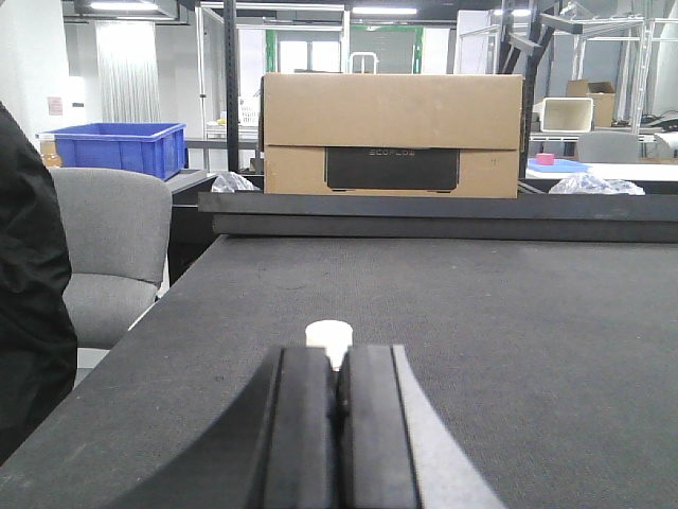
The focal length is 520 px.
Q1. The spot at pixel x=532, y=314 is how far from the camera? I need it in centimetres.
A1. 60.5 centimetres

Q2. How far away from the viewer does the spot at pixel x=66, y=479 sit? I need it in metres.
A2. 0.335 metres

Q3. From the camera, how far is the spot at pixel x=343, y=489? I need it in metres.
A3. 0.070 metres

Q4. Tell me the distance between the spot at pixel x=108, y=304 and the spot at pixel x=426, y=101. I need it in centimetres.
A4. 73.3 centimetres

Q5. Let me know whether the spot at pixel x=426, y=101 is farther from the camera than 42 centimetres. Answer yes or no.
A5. yes

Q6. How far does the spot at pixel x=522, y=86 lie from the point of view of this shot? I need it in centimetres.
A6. 96.6 centimetres

